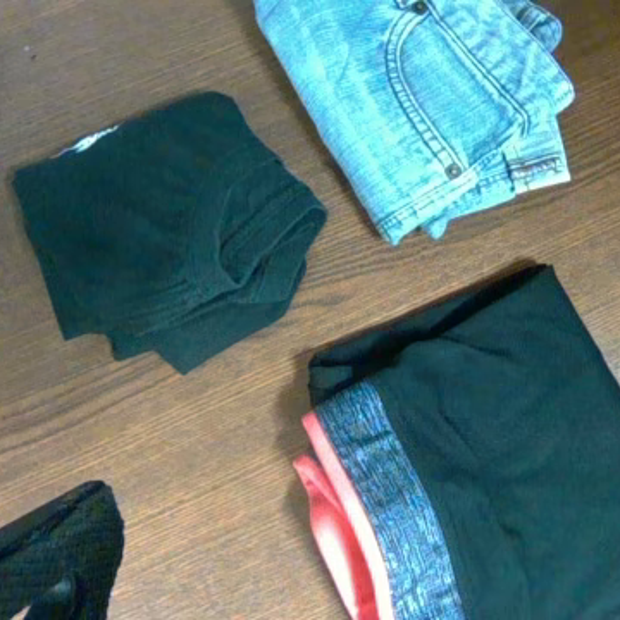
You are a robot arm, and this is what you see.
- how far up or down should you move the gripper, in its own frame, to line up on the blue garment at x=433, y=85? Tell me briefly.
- Move 5.3 centimetres up.
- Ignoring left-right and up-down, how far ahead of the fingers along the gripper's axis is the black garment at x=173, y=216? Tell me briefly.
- About 25.8 centimetres.
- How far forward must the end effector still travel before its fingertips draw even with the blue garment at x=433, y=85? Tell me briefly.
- 30.6 centimetres forward.
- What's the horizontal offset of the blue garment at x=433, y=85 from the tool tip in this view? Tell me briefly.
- Something like 2.9 centimetres right.
